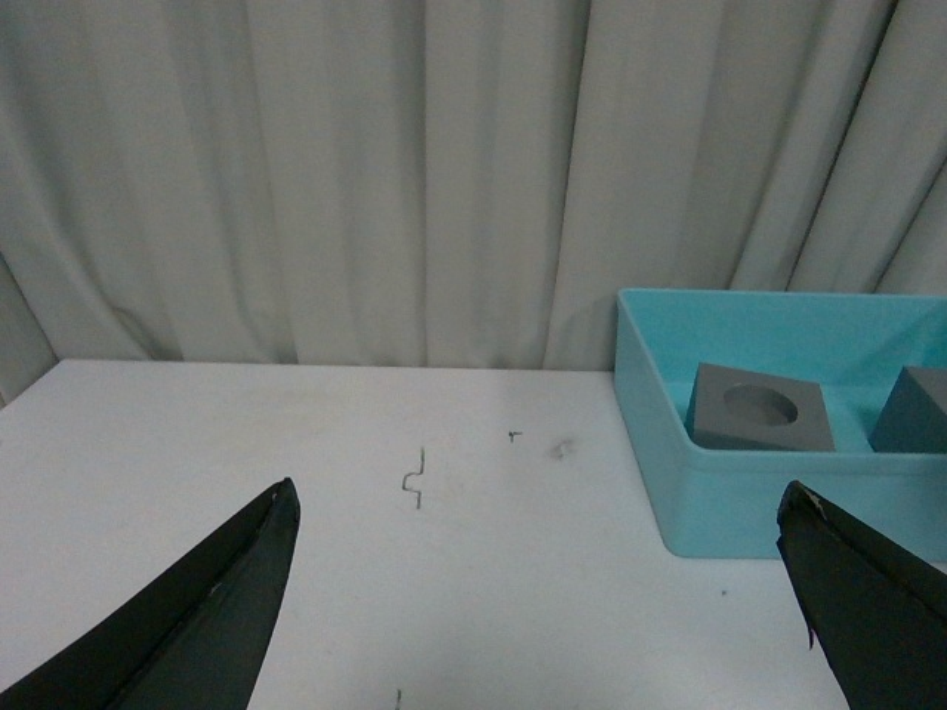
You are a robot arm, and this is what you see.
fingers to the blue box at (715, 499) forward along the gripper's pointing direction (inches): 8.0
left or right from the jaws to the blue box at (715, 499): right
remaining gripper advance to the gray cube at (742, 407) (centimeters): 28.2
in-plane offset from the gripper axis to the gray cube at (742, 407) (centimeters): right by 19.0, down by 17.6
